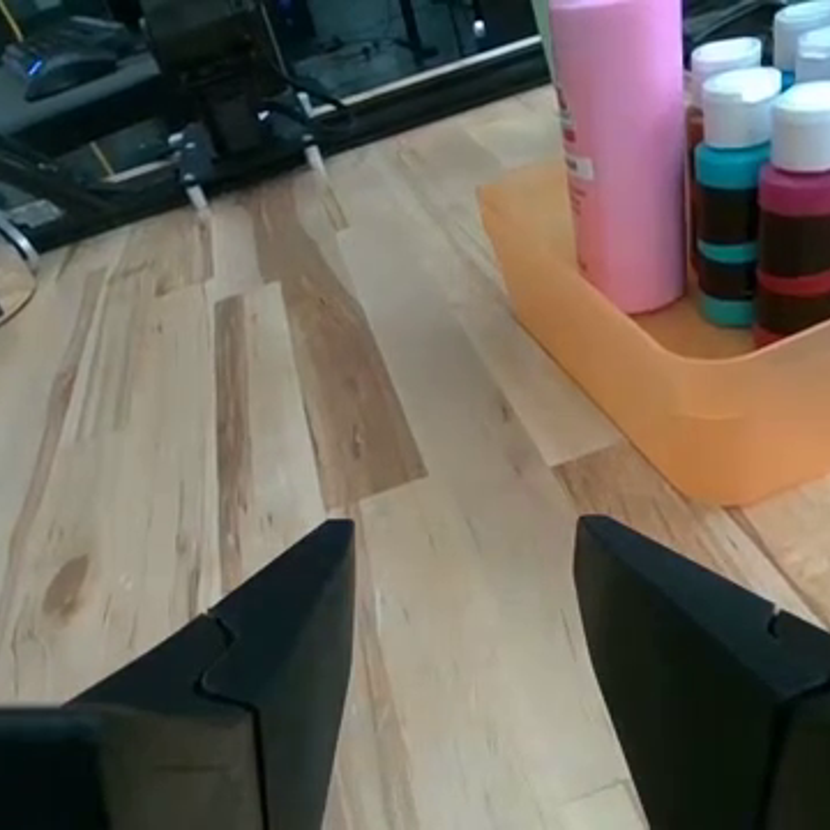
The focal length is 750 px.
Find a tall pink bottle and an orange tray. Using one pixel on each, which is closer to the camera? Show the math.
Tall pink bottle: at (614, 35), depth ≈ 27.5 cm
Orange tray: at (748, 418), depth ≈ 21.8 cm
Depths: 21.8 < 27.5
Closer to the camera: orange tray
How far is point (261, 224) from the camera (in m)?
0.57
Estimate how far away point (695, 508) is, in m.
0.25
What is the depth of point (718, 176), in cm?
28.8
